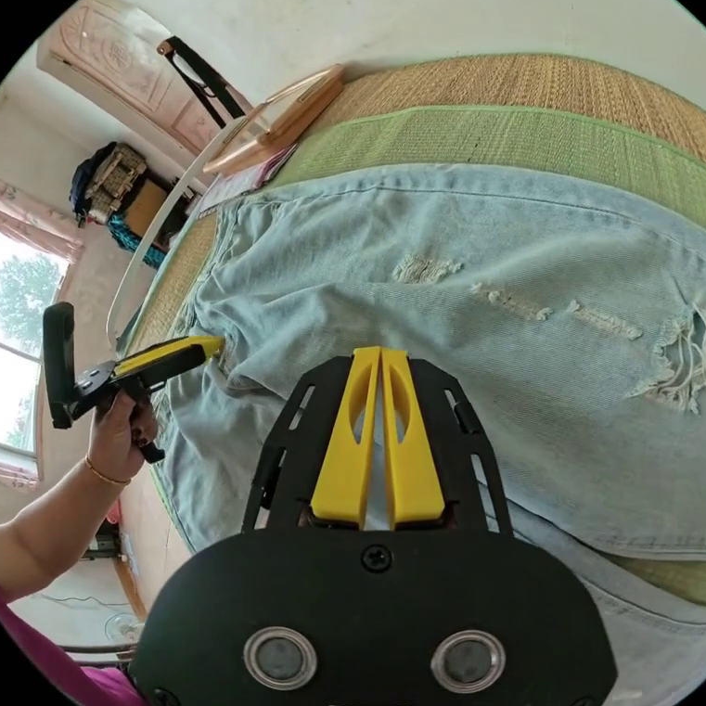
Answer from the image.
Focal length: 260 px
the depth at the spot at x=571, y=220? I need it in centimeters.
Around 14.6 cm.
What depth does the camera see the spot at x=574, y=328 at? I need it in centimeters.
I'd estimate 13.4 cm.
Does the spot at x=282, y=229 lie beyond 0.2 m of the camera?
Yes
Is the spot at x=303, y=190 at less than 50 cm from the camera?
Yes
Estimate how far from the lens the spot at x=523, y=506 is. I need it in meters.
That's 0.116 m.
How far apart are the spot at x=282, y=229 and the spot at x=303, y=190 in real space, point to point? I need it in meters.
Estimated: 0.087 m.
